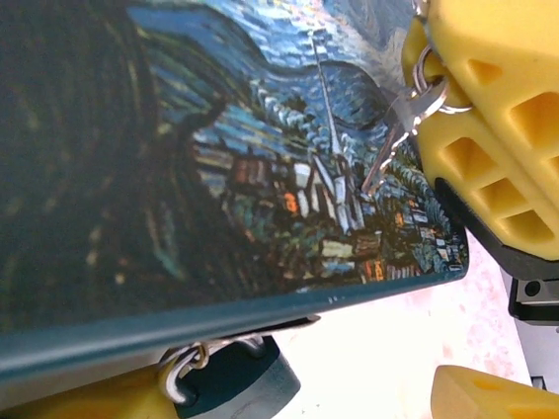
[request] If the gripper's fingertips can go 3 cm, is the key seen at (x=393, y=138) close enough to reach in a straight line? (yes/no)
[reply] no
[request] Toward the night-sky tin box seen at (x=198, y=178): does the key seen at (x=393, y=138) go closer to the camera or farther from the camera?
[reply] closer
[request] Left or right: which lateral move takes the gripper toward the night-sky tin box seen at (x=198, y=178)?
[reply] left
[request] Does the small blue-teal padlock seen at (x=237, y=387) fall inside a 0.78 cm radius around the gripper's fingertips? (yes/no)
[reply] no
[request] If the gripper has to reach the night-sky tin box seen at (x=198, y=178), which way should it move vertically in the image, up or down?
[reply] up
